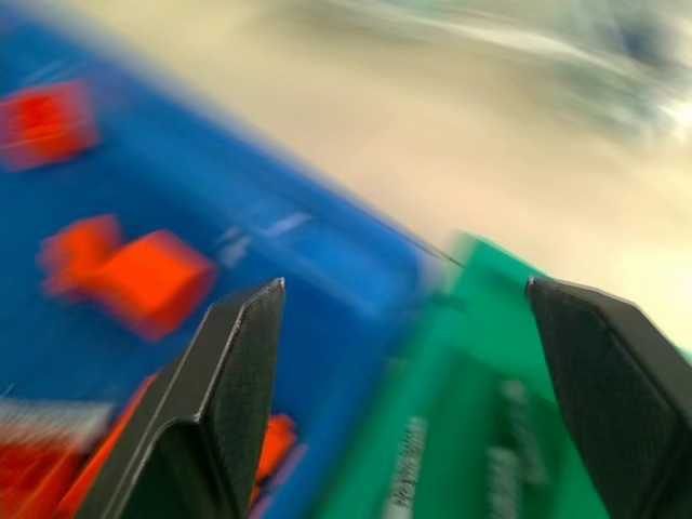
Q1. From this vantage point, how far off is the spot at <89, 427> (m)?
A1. 0.169

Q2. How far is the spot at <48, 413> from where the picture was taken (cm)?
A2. 16.9

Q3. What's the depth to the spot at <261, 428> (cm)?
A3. 7.8

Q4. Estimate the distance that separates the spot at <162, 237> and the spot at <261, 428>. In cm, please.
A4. 16.5

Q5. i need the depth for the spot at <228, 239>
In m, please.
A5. 0.223

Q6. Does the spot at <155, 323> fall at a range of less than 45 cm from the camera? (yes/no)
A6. Yes.

